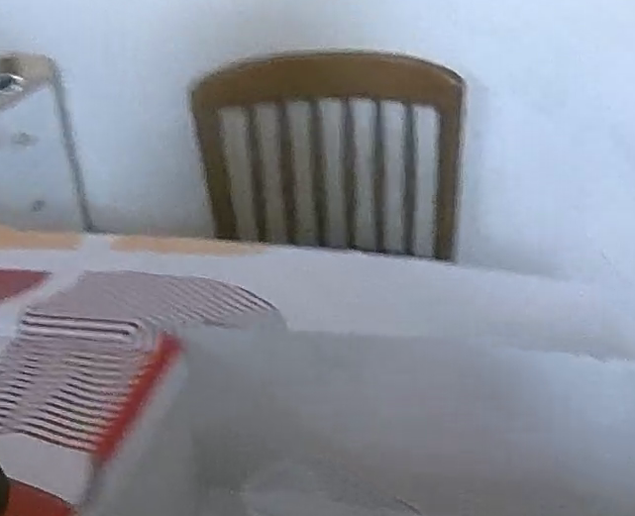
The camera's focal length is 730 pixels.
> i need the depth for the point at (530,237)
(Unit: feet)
4.1 ft
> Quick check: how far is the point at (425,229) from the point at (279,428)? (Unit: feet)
3.1 ft
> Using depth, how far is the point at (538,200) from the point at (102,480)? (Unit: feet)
3.5 ft
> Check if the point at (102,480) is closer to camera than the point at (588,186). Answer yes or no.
yes
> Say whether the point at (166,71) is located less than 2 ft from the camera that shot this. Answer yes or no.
no
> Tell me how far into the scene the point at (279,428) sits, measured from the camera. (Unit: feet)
1.2 ft
